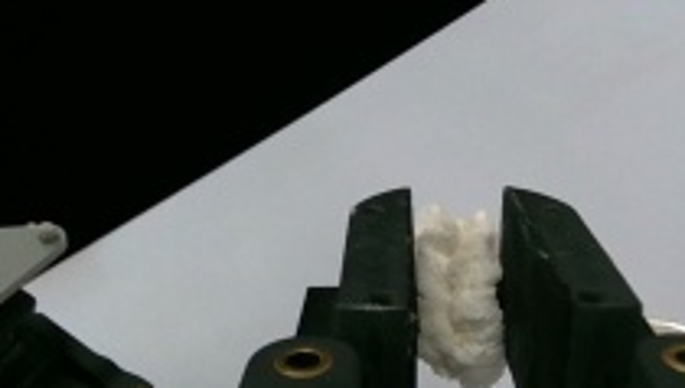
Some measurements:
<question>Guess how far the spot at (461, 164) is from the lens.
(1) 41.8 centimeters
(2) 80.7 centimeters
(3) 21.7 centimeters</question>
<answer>1</answer>
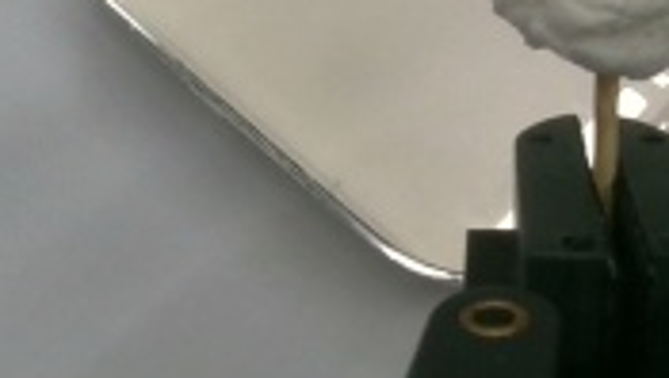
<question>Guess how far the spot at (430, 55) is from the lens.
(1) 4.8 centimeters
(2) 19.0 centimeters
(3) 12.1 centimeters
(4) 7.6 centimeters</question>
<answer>2</answer>
